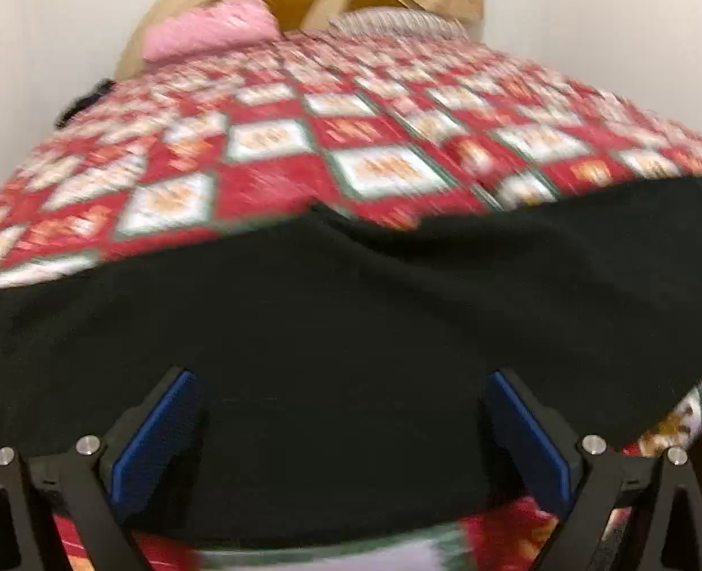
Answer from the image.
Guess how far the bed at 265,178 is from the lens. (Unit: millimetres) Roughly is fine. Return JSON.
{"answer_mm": 274}
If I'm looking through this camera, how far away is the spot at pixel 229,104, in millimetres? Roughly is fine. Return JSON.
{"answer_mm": 433}
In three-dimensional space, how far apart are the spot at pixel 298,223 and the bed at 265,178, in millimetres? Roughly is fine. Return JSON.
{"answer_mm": 120}
